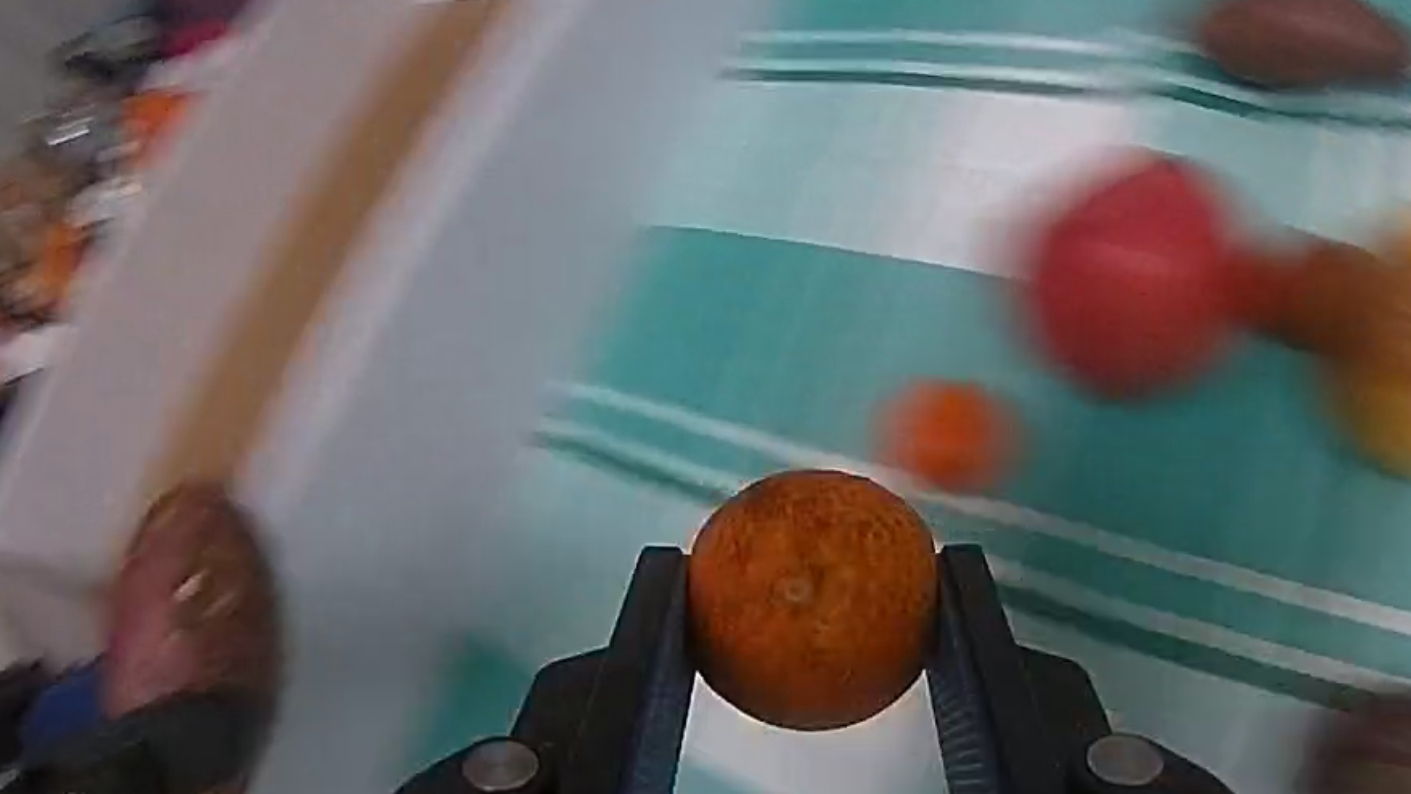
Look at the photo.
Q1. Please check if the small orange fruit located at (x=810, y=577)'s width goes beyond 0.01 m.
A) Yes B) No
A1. A)

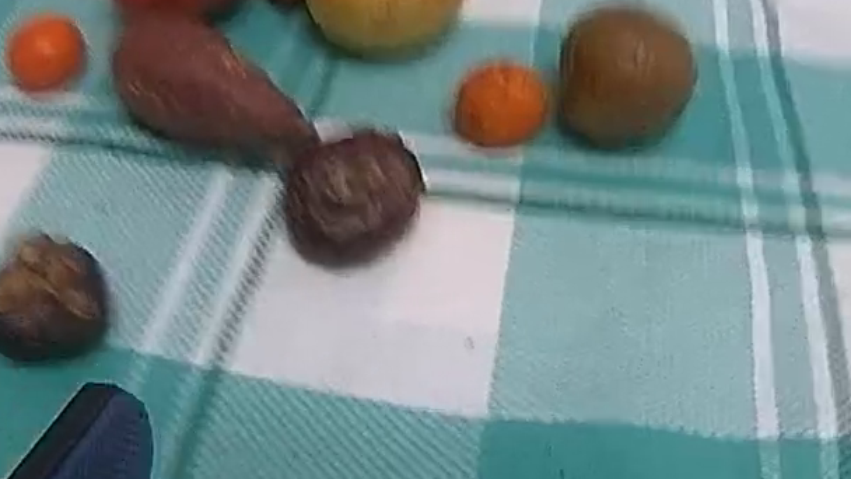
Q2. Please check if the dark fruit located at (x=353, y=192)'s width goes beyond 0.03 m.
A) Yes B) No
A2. A)

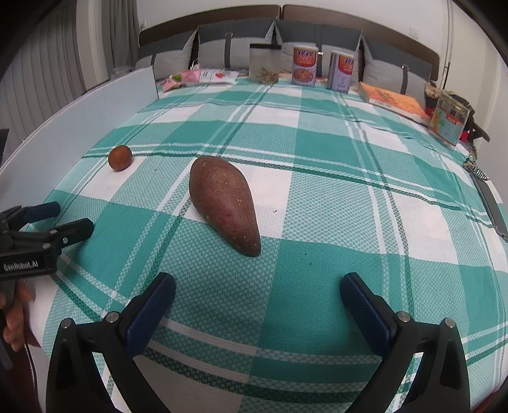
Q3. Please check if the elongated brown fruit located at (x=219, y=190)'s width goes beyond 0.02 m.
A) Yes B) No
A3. A)

